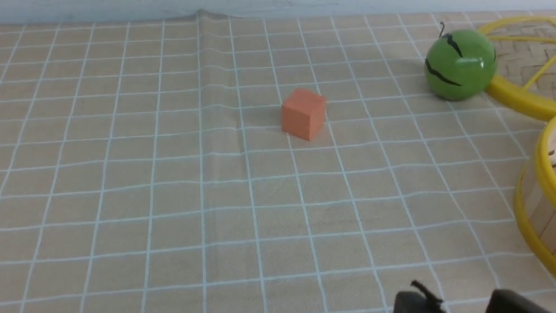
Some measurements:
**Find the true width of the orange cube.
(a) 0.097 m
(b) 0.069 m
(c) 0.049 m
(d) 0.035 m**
c

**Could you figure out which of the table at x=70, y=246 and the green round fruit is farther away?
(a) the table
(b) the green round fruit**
b

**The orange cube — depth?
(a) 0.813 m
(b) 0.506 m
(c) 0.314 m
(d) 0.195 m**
b

